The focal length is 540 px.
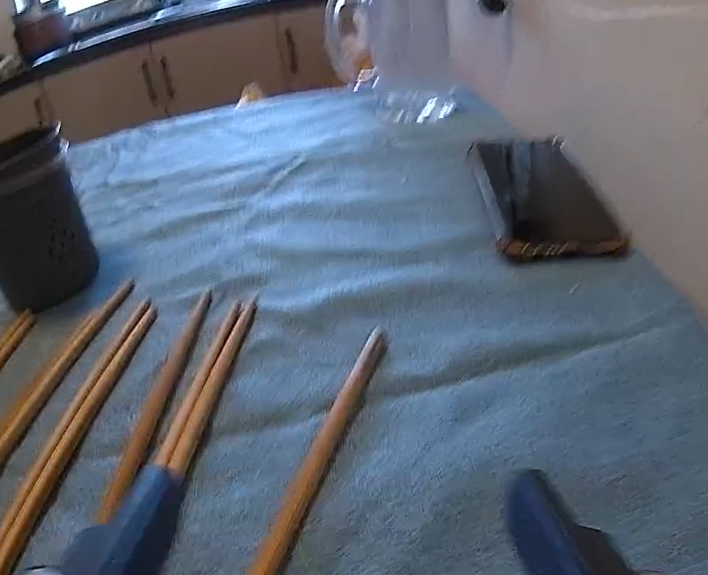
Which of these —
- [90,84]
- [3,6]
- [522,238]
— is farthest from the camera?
[3,6]

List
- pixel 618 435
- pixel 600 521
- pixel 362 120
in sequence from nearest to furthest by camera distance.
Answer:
pixel 600 521
pixel 618 435
pixel 362 120

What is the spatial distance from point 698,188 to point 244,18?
1329 mm

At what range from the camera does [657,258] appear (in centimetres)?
44.6

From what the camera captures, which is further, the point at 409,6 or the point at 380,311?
the point at 409,6

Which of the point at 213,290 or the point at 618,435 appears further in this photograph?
the point at 213,290

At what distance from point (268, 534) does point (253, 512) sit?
0.01m

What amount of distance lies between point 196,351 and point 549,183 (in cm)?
24.9

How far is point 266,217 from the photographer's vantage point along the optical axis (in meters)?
0.36

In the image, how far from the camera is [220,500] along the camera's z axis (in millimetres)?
181

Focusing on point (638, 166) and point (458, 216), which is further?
point (638, 166)

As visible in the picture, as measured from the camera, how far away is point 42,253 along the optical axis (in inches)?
11.29

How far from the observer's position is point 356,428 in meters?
0.20

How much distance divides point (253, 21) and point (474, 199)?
127.3cm

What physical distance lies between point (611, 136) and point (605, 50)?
9.0 centimetres

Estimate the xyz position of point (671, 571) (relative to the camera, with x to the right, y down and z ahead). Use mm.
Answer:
(106, 91, 134)

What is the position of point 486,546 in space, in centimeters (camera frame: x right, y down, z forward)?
(4.4, 8.4, 15.5)

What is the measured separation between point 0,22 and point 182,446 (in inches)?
89.24

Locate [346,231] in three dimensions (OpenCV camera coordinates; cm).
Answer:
(-0.5, -3.5, 33.1)

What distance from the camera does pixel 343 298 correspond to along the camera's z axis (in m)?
0.27

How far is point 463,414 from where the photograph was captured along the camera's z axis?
203 millimetres

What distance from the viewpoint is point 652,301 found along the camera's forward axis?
0.25 meters

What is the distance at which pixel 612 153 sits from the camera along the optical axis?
49.3 centimetres
